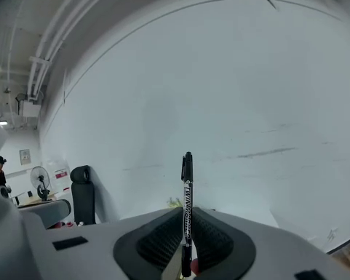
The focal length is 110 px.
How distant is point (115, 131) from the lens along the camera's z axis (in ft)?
2.579

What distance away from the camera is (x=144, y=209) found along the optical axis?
696 millimetres

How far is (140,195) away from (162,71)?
823mm

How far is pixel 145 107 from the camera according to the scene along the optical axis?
0.678 meters

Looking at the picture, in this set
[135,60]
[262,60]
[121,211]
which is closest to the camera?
[262,60]

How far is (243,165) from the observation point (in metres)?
0.454

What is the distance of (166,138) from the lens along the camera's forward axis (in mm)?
618

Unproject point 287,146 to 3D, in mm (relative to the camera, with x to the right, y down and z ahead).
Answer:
(528, 16, 367)

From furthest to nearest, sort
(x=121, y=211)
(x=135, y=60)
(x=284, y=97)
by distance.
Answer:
(x=121, y=211), (x=135, y=60), (x=284, y=97)

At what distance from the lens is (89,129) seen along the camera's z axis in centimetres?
96.1

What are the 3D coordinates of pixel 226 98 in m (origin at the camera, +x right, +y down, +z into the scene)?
(0.247, -0.209, 0.490)

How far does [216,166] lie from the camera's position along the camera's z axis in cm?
50.7

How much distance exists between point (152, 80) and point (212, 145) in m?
0.536

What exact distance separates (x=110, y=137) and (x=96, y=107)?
36.4 cm

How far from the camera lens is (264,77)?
0.410m

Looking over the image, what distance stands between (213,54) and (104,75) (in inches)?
36.96

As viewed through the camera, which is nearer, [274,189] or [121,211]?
[274,189]

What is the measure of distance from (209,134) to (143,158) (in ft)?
1.425

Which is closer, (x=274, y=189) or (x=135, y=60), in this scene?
(x=274, y=189)

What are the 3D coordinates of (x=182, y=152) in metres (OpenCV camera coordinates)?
(0.038, 0.069, 0.579)

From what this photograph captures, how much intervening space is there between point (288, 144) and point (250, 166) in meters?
0.225

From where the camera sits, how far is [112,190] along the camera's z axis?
83.5 cm

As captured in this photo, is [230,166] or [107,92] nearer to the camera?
[230,166]
